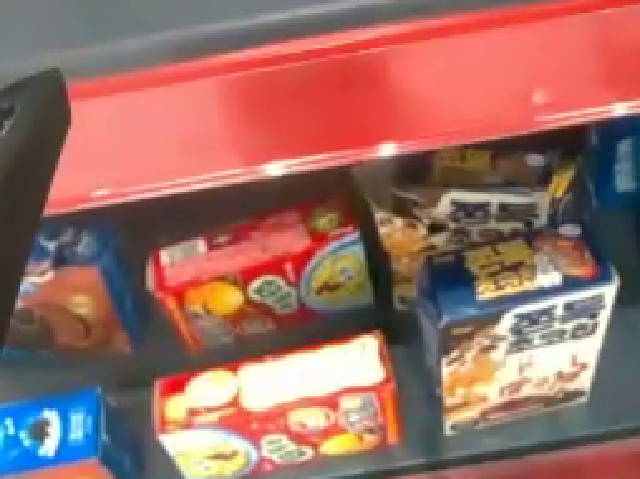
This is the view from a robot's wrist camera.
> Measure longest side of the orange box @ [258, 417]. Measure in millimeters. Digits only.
144
